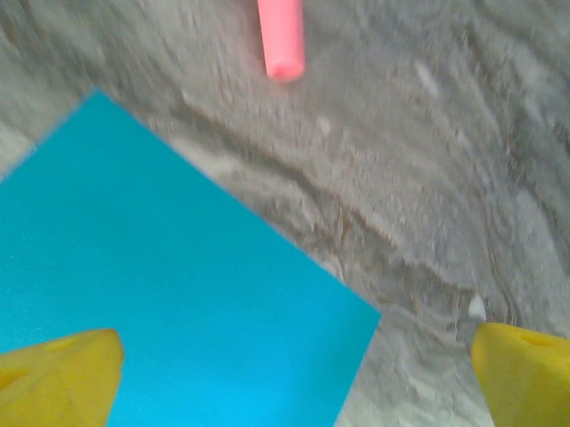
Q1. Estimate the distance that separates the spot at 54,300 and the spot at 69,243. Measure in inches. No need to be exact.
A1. About 1 in.

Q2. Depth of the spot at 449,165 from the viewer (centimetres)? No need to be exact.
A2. About 27 cm.

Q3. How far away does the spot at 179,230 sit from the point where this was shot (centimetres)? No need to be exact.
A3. About 17 cm.

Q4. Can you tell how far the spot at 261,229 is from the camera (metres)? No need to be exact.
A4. About 0.19 m.

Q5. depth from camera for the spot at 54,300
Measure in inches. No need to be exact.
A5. About 5 in.

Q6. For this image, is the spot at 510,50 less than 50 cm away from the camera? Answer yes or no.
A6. Yes.

